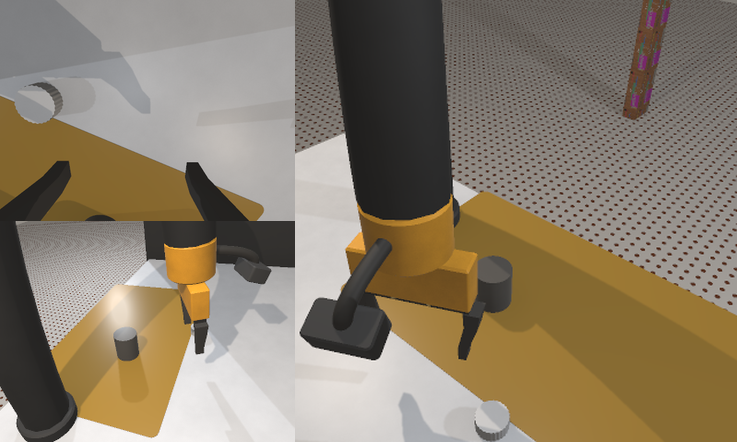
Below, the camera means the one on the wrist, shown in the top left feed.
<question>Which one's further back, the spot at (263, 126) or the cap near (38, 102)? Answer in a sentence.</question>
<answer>Seen from the camera, of the spot at (263, 126) and the cap near (38, 102) the further one is the spot at (263, 126).</answer>
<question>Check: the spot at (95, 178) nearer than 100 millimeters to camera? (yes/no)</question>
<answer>No.</answer>
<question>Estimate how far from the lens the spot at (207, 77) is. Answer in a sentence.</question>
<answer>The z-distance from the camera to the spot at (207, 77) is 166 millimeters.</answer>
